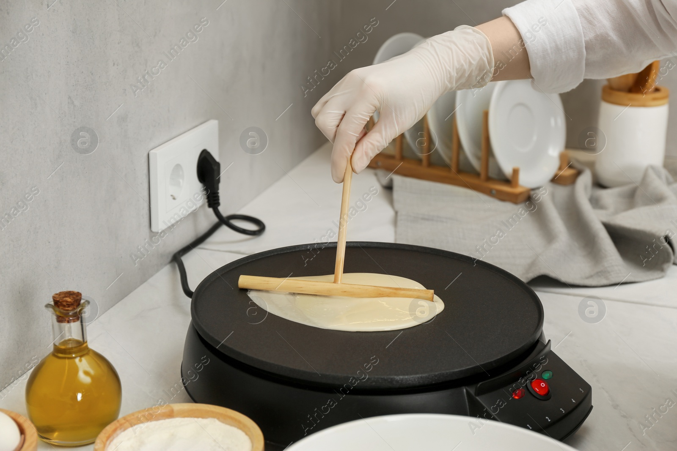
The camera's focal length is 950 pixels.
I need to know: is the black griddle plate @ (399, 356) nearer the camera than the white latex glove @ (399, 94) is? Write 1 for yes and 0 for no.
1
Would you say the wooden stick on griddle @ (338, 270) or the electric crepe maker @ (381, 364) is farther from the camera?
The wooden stick on griddle
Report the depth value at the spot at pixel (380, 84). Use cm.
Roughly 109.4 cm
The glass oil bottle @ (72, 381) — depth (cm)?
Roughly 91.2 cm
